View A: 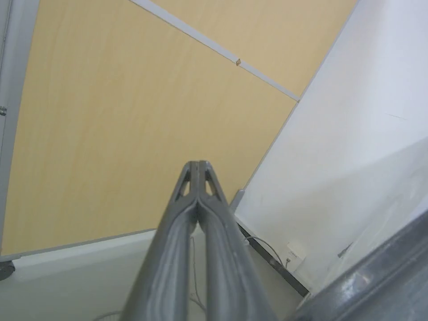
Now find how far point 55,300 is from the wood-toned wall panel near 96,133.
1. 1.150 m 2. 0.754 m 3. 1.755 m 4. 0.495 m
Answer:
4.
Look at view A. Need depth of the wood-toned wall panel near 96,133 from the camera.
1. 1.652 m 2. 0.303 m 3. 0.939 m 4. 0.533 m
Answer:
4.
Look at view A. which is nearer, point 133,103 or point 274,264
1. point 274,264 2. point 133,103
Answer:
2.
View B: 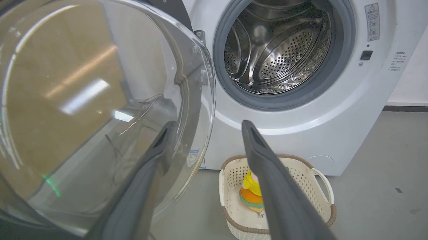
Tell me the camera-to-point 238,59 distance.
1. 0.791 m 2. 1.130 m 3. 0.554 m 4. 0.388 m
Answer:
1.
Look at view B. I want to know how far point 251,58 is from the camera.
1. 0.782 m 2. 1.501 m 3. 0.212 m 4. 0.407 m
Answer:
1.
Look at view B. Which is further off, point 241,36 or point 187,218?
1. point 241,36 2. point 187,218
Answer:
1.
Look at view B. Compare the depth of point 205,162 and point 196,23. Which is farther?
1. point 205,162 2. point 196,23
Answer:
1.
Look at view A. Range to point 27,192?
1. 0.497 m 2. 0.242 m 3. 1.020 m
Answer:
1.
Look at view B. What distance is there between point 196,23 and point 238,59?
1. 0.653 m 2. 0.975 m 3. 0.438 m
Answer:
3.
